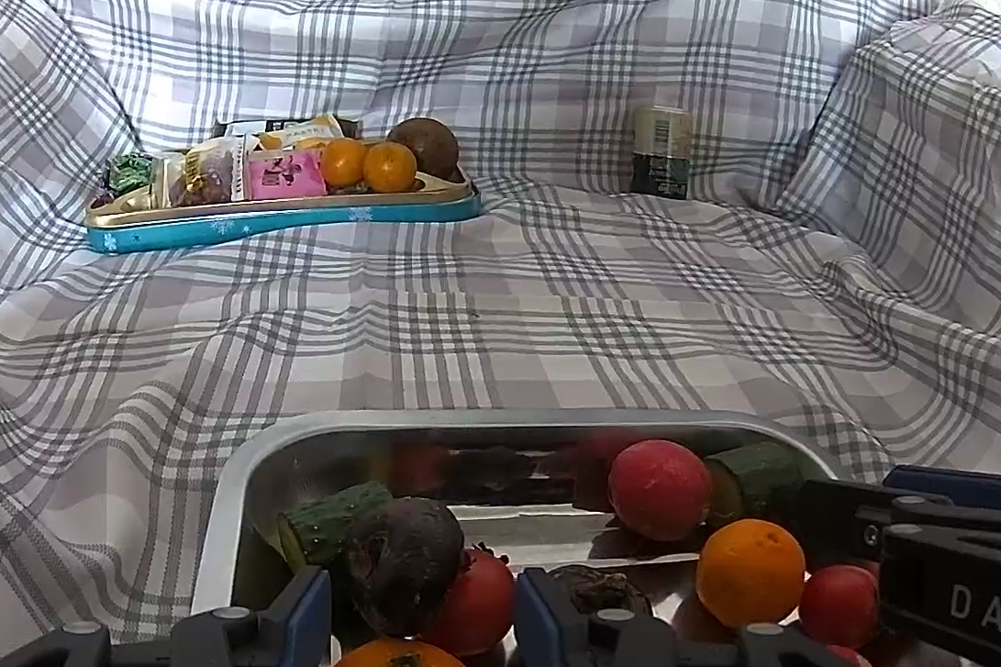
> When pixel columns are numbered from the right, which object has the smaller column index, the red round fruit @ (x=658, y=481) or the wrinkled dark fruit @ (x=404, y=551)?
The red round fruit.
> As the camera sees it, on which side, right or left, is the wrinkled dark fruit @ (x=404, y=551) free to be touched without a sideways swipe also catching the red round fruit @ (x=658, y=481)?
Left.
